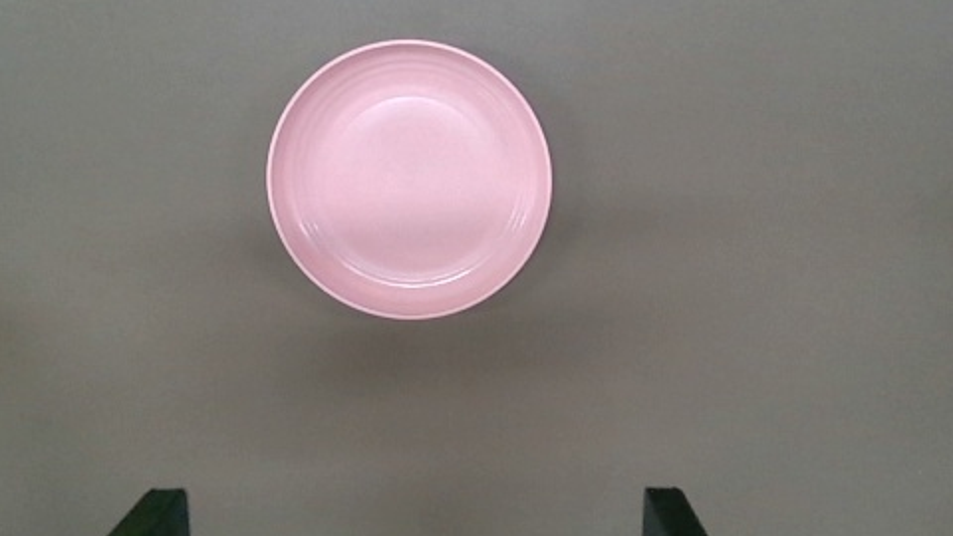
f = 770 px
Operator: What depth does the camera see the pink plate at (409, 175) at? Tell me briefly.
Robot: Looks like 21.8 inches.
Operator: Vertically, in the tool's frame, how far is it from the tool tip's line to the pink plate at (409, 175)? Answer in a sentence.
Robot: Go 2.2 inches up.
Operator: Checking alignment with the pink plate at (409, 175): does the arm go left or right? Tell me briefly.
Robot: Left, I think.
